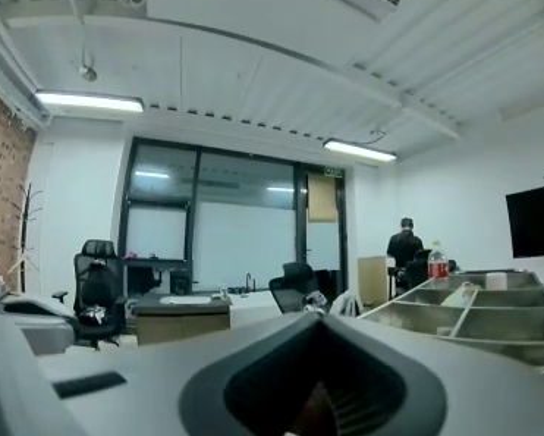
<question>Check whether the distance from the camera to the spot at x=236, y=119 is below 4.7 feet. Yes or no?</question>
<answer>no</answer>
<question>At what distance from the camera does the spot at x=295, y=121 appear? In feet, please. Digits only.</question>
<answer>9.7</answer>
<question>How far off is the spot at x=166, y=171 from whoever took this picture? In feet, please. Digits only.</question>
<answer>10.5</answer>
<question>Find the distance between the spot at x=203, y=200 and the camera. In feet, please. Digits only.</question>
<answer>10.9</answer>
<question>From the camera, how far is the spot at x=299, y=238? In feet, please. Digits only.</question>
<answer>12.0</answer>
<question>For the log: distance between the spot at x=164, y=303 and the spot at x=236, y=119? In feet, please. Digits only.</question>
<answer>8.0</answer>
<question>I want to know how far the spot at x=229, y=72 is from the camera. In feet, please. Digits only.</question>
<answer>6.7</answer>
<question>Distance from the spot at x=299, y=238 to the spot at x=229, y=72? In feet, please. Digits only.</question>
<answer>8.6</answer>
